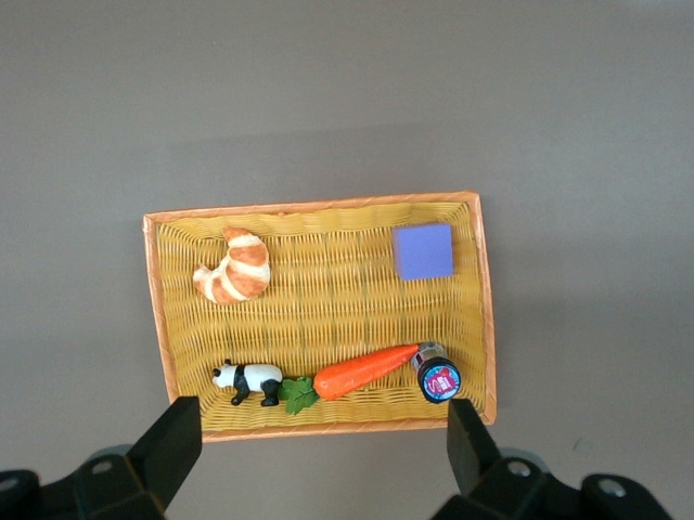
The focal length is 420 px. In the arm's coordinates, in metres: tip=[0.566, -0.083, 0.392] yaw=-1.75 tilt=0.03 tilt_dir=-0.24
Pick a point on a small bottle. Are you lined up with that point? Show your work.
Small bottle: at (439, 379)
Going straight down, the gripper lands at: (342, 293)
Offset right in the picture ≈ 0.110 m
Offset up in the picture ≈ -0.089 m
Picture right, in the arm's axes = (cos(yaw), sin(yaw)) = (cos(-1.75), sin(-1.75)) = (-0.178, -0.984)
Picture up, in the arm's axes = (-sin(yaw), cos(yaw)) = (0.984, -0.178)
Move = offset right * picture right + offset up * picture up = 0.110 * (-0.178, -0.984) + (-0.089) * (0.984, -0.178) = (-0.107, -0.092) m
Goal = tip + move = (0.566, -0.083) + (-0.107, -0.092) = (0.459, -0.175) m
Length of the move = sqrt((-0.107)^2 + (-0.092)^2) = 0.141 m
Lined up (within 0.02 m)? 0.141 >= 0.02, so no
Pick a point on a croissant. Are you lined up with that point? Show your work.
Croissant: at (240, 278)
Going straight down, the gripper lands at: (342, 293)
Offset right in the picture ≈ -0.122 m
Offset up in the picture ≈ 0.027 m
Picture right, in the arm's axes = (cos(yaw), sin(yaw)) = (cos(-1.75), sin(-1.75)) = (-0.178, -0.984)
Picture up, in the arm's axes = (-sin(yaw), cos(yaw)) = (0.984, -0.178)
Move = offset right * picture right + offset up * picture up = -0.122 * (-0.178, -0.984) + 0.027 * (0.984, -0.178) = (0.048, 0.115) m
Goal = tip + move = (0.566, -0.083) + (0.048, 0.115) = (0.614, 0.032) m
Length of the move = sqrt(0.048^2 + 0.115^2) = 0.125 m
Lined up (within 0.02 m)? 0.125 >= 0.02, so no
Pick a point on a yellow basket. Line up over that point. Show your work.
Yellow basket: at (336, 303)
Going straight down, the gripper lands at: (342, 293)
Offset right in the picture ≈ -0.008 m
Offset up in the picture ≈ -0.013 m
Picture right, in the arm's axes = (cos(yaw), sin(yaw)) = (cos(-1.75), sin(-1.75)) = (-0.178, -0.984)
Picture up, in the arm's axes = (-sin(yaw), cos(yaw)) = (0.984, -0.178)
Move = offset right * picture right + offset up * picture up = -0.008 * (-0.178, -0.984) + (-0.013) * (0.984, -0.178) = (-0.011, 0.010) m
Goal = tip + move = (0.566, -0.083) + (-0.011, 0.010) = (0.555, -0.073) m
Length of the move = sqrt((-0.011)^2 + 0.010^2) = 0.015 m
Already lined up (within 0.02 m)? 0.015 < 0.02, so yes
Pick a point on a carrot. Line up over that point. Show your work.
Carrot: at (341, 378)
Going straight down, the gripper lands at: (342, 293)
Offset right in the picture ≈ -0.003 m
Offset up in the picture ≈ -0.104 m
Picture right, in the arm's axes = (cos(yaw), sin(yaw)) = (cos(-1.75), sin(-1.75)) = (-0.178, -0.984)
Picture up, in the arm's axes = (-sin(yaw), cos(yaw)) = (0.984, -0.178)
Move = offset right * picture right + offset up * picture up = -0.003 * (-0.178, -0.984) + (-0.104) * (0.984, -0.178) = (-0.102, 0.021) m
Goal = tip + move = (0.566, -0.083) + (-0.102, 0.021) = (0.464, -0.062) m
Length of the move = sqrt((-0.102)^2 + 0.021^2) = 0.104 m
Already lined up (within 0.02 m)? 0.104 >= 0.02, so no
